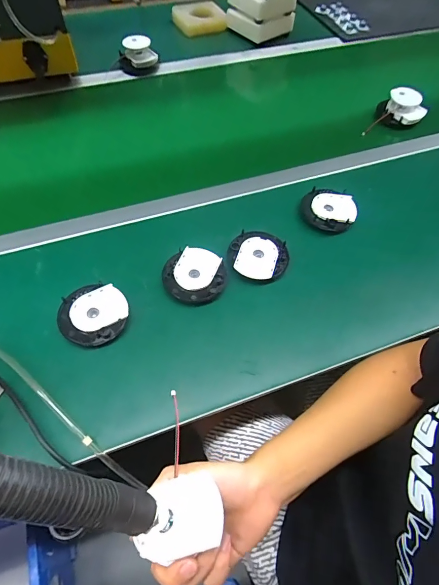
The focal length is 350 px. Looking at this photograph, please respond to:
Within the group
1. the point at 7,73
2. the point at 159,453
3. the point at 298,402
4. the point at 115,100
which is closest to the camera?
the point at 159,453

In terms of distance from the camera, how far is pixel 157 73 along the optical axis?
88.8 centimetres

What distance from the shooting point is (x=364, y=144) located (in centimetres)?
80.6

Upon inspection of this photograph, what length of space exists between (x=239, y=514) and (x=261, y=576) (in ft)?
0.883

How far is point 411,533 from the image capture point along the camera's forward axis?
27.9 centimetres

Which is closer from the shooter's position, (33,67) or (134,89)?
(33,67)

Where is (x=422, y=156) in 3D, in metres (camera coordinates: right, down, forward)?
(0.427, -0.284, 0.763)

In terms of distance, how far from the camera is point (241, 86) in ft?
3.225

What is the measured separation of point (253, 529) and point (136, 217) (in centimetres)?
49.1

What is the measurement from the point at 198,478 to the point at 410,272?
0.483 m

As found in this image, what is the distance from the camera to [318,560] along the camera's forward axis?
41.0 cm

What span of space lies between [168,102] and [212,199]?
443 mm

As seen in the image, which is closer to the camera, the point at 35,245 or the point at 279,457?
the point at 279,457

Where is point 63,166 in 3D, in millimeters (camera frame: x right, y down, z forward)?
(-316, -251, 731)

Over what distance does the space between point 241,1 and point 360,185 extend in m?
0.650

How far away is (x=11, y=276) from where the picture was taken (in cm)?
54.1

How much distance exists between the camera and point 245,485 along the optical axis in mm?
311

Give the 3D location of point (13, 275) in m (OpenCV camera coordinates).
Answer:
(-0.316, -0.025, 0.543)

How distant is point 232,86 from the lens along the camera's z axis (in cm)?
97.7

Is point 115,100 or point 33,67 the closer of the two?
point 33,67

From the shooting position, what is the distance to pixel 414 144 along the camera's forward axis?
77.1cm

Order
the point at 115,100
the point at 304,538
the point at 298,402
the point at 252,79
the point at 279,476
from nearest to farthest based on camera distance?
the point at 279,476, the point at 304,538, the point at 298,402, the point at 115,100, the point at 252,79

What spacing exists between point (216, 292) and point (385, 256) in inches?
11.85
